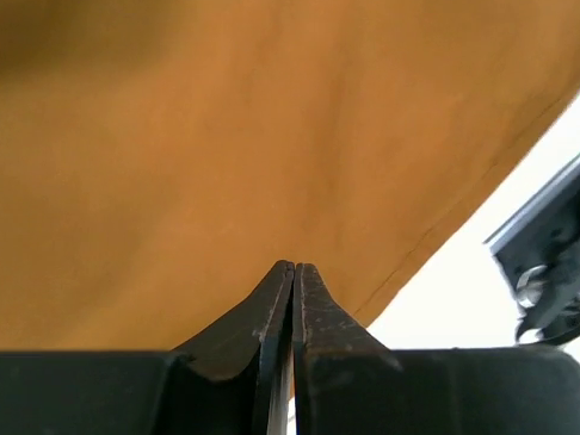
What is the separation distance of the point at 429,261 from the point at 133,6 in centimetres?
21.1

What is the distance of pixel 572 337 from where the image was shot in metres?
0.342

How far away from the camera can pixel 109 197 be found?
0.215 m

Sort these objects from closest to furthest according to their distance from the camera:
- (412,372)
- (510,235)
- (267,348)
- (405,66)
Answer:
1. (412,372)
2. (267,348)
3. (405,66)
4. (510,235)

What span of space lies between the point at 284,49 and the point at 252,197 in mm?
75

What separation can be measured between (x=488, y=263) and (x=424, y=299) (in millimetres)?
55

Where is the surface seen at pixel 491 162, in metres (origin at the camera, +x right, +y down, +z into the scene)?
(0.127, -0.035, 0.288)

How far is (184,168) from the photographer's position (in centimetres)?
22.5

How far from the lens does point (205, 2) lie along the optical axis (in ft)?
0.706

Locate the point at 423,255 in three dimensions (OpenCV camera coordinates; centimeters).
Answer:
(8.1, 2.3, 28.2)

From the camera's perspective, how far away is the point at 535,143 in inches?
11.73

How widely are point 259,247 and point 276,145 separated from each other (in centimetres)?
5.3

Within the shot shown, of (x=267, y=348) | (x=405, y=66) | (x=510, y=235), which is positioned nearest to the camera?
(x=267, y=348)

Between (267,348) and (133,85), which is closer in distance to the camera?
(267,348)

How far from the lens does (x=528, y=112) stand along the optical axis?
292mm

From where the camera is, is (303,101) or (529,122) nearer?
(303,101)

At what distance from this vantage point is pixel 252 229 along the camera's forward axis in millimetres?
242

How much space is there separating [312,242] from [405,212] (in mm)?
61

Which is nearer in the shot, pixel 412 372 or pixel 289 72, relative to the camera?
pixel 412 372

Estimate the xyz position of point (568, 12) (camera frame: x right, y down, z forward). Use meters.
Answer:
(0.175, -0.129, 0.283)

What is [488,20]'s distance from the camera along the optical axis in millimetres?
267

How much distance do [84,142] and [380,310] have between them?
0.599 ft

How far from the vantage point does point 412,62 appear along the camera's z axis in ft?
0.840
